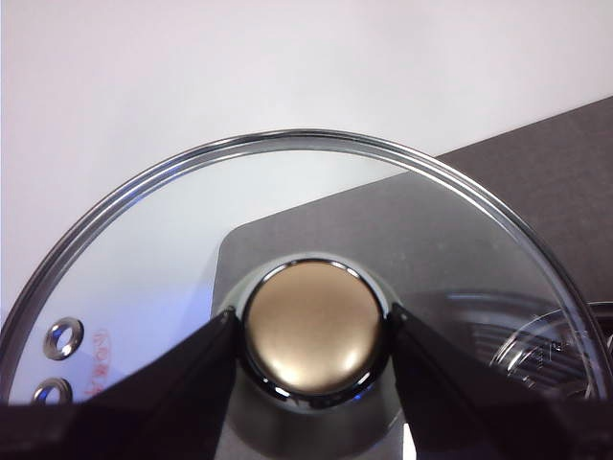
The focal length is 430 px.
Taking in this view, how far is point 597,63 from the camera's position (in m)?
0.670

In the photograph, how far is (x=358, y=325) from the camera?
116 millimetres

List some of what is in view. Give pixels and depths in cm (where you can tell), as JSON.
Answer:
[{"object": "pale wall", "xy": [288, 67], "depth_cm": 67.8}, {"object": "lid", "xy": [145, 249]}]

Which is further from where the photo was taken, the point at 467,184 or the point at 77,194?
the point at 77,194

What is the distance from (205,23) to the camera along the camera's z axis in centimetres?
65.1

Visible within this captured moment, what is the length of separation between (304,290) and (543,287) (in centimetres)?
12.0

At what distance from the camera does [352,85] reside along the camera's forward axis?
0.699 meters

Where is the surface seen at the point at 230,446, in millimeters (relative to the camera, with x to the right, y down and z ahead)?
(-25, 66, 133)

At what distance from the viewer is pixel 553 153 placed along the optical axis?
70.9 centimetres

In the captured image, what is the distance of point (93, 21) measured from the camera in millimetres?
645

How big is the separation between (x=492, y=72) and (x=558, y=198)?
22.1 cm

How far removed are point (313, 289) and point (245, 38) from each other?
0.628m

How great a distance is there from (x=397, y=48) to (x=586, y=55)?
0.943ft

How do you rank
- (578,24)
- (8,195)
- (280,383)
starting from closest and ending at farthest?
(280,383), (578,24), (8,195)

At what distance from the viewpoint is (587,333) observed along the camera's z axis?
0.554 ft

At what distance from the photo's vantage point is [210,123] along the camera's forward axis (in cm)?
70.6

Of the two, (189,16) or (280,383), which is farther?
(189,16)

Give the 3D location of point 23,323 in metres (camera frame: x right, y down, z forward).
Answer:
(-0.116, 0.037, 0.175)
